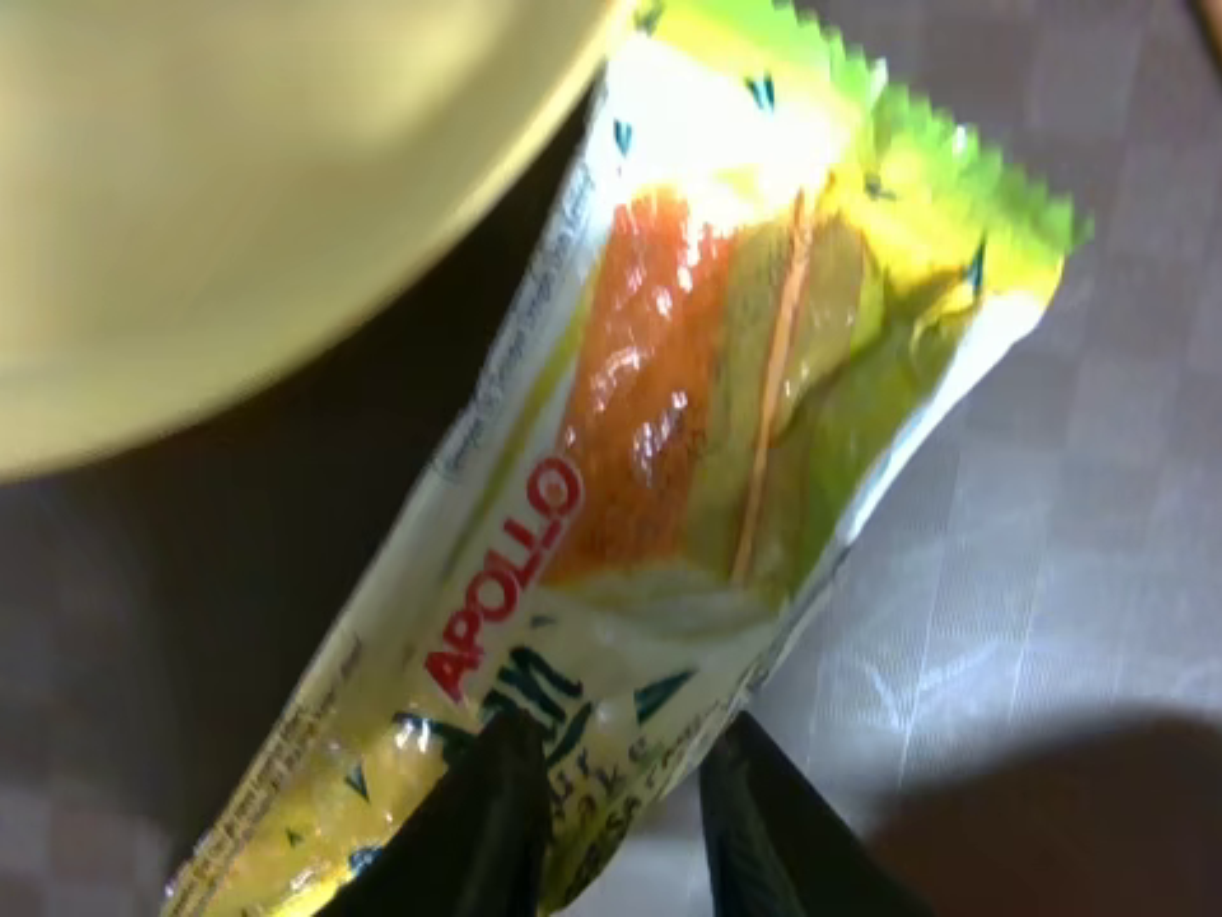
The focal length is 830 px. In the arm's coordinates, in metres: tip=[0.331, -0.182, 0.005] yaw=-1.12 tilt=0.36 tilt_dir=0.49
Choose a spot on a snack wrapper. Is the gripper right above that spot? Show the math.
Snack wrapper: pixel (800, 255)
Going straight down, the gripper lands at: (604, 752)
Gap right in the image ≈ 0.019 m
Gap up in the image ≈ 0.055 m
Image right, in the arm's axes = (cos(yaw), sin(yaw)) = (cos(-1.12), sin(-1.12)) = (0.436, -0.900)
Image up, in the arm's axes = (-sin(yaw), cos(yaw)) = (0.900, 0.436)
Move = gap right × image right + gap up × image up = 0.019 × (0.436, -0.900) + 0.055 × (0.900, 0.436) = (0.058, 0.007) m
New position = tip + move = (0.331, -0.182) + (0.058, 0.007) = (0.389, -0.175) m
Distance to move = √(0.058² + 0.007²) = 0.058 m
Lined up (within 0.02 m)? 0.058 ≥ 0.02, so no
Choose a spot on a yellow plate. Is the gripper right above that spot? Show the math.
Yellow plate: pixel (128, 189)
Going straight down, the gripper lands at: (604, 752)
Gap right in the image ≈ -0.058 m
Gap up in the image ≈ 0.065 m
Image right, in the arm's axes = (cos(yaw), sin(yaw)) = (cos(-1.12), sin(-1.12)) = (0.436, -0.900)
Image up, in the arm's axes = (-sin(yaw), cos(yaw)) = (0.900, 0.436)
Move = gap right × image right + gap up × image up = -0.058 × (0.436, -0.900) + 0.065 × (0.900, 0.436) = (0.033, 0.081) m
New position = tip + move = (0.331, -0.182) + (0.033, 0.081) = (0.364, -0.101) m
Distance to move = √(0.033² + 0.081²) = 0.087 m
Lined up (within 0.02 m)? 0.087 ≥ 0.02, so no
